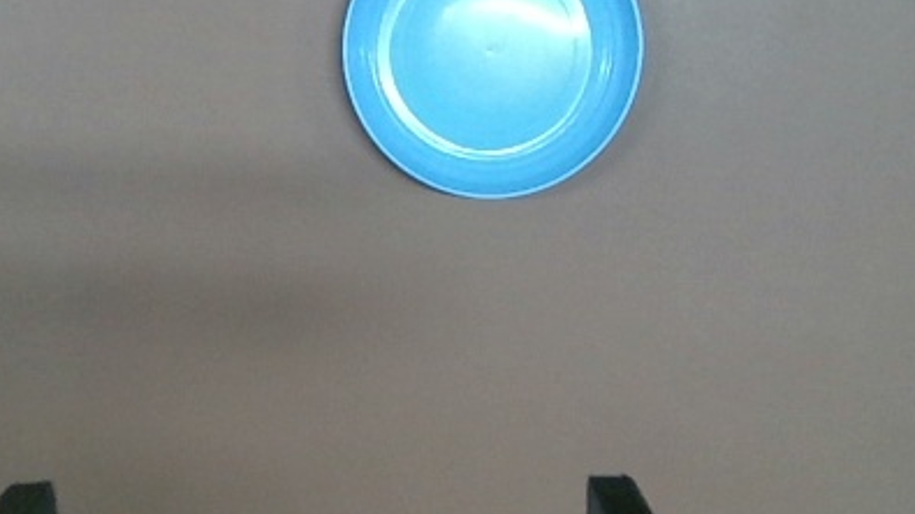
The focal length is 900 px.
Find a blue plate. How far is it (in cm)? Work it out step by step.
Location: (496, 24)
Endpoints: (343, 48), (642, 48)
Span in the image = 642 - 343 = 299 px
Real span ≈ 19.7 cm
Distance = focal length × real span / span in the image = 900 × 19.7 / 299 = 59.3 cm
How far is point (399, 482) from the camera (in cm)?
65.6
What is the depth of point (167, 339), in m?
0.650
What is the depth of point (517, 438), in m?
0.648
